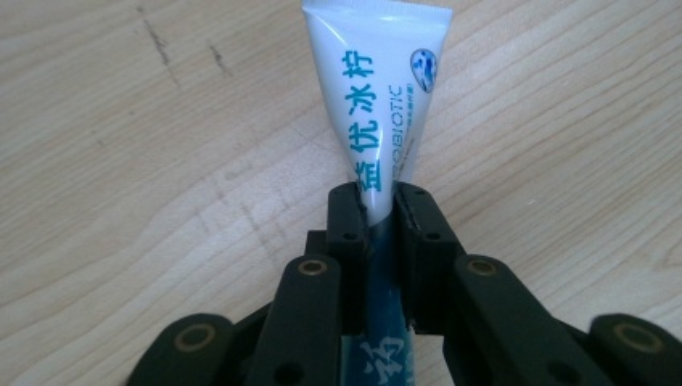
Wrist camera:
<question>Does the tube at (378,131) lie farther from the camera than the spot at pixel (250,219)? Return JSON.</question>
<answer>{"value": false}</answer>
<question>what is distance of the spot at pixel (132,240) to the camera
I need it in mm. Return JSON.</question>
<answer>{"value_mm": 149}</answer>
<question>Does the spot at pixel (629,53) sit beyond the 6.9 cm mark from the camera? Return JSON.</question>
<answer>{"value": true}</answer>
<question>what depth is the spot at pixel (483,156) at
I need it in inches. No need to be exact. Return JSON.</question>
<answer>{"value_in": 6}</answer>
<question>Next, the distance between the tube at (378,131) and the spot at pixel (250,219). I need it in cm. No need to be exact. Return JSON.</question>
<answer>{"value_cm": 8}</answer>
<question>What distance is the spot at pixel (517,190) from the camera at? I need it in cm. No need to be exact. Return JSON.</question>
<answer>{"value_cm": 14}</answer>
